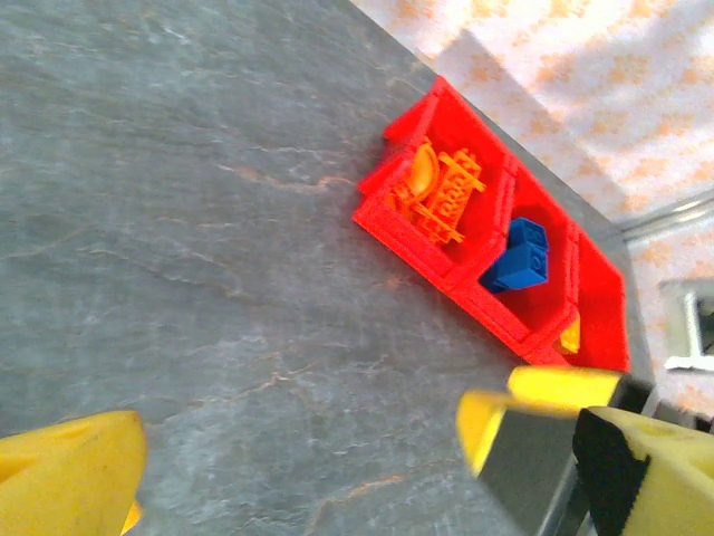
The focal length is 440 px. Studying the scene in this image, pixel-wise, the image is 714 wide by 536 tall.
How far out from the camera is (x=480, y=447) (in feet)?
0.643

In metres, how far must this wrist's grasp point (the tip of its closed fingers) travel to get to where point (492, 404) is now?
0.126

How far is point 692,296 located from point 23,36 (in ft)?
1.336

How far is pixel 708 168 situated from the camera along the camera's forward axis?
2.392 ft

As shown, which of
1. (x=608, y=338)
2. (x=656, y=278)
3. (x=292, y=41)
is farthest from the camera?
(x=656, y=278)

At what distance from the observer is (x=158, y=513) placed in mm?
246

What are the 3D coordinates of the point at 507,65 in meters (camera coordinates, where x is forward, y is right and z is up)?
(0.612, 0.218, 0.286)

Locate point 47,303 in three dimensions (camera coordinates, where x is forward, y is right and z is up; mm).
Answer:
(245, -171, -19)

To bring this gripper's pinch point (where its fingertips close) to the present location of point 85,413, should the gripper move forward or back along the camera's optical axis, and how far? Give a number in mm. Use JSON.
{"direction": "forward", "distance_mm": 146}

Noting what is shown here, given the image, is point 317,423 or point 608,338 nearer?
point 317,423

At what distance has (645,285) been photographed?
0.830 m

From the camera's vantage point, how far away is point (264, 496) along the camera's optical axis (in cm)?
28.3

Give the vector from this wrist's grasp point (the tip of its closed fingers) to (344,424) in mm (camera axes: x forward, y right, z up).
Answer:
(243, -7, -85)

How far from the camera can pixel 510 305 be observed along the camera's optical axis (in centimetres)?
50.0

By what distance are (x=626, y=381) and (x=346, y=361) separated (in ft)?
0.638

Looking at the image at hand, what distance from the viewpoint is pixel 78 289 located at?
0.257 m

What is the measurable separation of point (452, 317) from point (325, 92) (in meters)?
0.265

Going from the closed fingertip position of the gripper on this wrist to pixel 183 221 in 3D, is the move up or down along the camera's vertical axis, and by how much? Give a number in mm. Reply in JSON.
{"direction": "up", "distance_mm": 68}

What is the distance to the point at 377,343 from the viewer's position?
38.2 cm

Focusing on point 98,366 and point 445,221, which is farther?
point 445,221

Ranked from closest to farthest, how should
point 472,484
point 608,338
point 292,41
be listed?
point 472,484 → point 292,41 → point 608,338

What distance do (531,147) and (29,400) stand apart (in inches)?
29.06

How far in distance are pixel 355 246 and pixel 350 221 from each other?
0.025 meters

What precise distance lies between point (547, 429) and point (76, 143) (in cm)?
31.5

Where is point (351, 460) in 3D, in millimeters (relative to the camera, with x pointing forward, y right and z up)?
(330, 0, -145)

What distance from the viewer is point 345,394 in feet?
1.133

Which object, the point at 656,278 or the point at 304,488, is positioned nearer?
the point at 304,488
